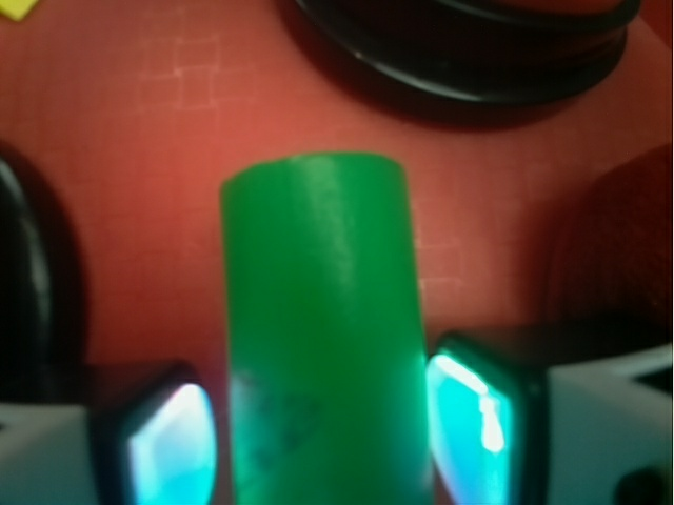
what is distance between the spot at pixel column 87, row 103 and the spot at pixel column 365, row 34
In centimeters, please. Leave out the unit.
6.3
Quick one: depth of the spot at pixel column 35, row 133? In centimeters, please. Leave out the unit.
7.4
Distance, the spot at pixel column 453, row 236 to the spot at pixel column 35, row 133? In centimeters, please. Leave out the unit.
9.8
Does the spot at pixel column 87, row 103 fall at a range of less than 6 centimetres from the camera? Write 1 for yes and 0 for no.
0
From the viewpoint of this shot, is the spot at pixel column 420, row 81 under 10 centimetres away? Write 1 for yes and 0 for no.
1
